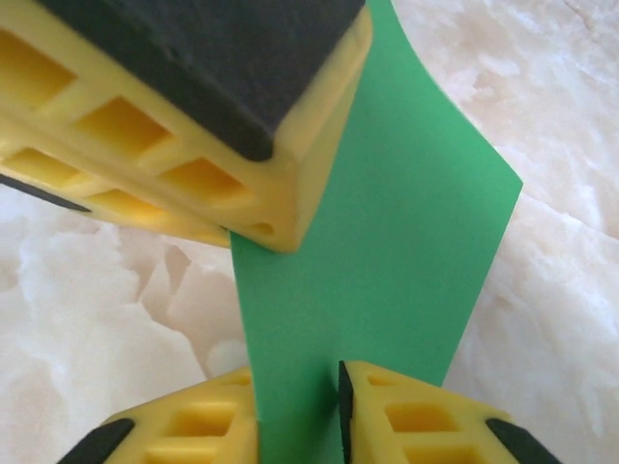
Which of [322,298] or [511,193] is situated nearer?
[322,298]

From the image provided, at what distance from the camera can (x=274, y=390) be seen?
0.081 meters

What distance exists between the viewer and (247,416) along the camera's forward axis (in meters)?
0.066

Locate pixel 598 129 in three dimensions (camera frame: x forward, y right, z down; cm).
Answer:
(20.9, 16.1, -6.0)

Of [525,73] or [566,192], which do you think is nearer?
[566,192]

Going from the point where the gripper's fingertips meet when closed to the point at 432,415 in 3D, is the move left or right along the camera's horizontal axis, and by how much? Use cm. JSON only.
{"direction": "right", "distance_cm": 2.2}

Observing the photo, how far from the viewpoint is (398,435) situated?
61 mm

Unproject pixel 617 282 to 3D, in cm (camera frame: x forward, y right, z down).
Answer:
(16.6, 13.6, 2.1)

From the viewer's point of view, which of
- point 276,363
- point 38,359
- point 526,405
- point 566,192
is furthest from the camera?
point 566,192

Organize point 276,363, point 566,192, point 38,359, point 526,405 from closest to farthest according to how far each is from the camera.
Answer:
point 276,363 < point 38,359 < point 526,405 < point 566,192

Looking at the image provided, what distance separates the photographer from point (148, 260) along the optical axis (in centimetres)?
12.2

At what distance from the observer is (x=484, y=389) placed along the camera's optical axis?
13.1 centimetres

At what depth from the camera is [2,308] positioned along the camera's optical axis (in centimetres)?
10.7

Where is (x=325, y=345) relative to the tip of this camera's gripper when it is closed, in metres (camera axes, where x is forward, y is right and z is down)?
(0.001, 0.003, -0.008)

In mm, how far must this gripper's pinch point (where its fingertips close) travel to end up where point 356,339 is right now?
17

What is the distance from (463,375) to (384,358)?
41 mm

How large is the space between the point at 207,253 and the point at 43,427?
0.064 m

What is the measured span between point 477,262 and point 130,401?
12.8 centimetres

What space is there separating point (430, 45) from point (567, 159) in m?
0.093

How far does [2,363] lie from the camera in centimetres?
10.2

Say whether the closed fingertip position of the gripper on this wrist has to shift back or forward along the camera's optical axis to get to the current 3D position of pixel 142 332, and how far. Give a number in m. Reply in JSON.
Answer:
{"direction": "forward", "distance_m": 0.020}

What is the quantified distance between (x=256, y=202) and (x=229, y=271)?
0.079 meters

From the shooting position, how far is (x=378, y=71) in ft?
0.465

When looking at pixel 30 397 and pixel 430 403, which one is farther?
pixel 30 397

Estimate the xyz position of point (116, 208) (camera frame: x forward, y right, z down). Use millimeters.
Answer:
(65, -33, -5)

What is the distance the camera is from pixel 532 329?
14.6 cm
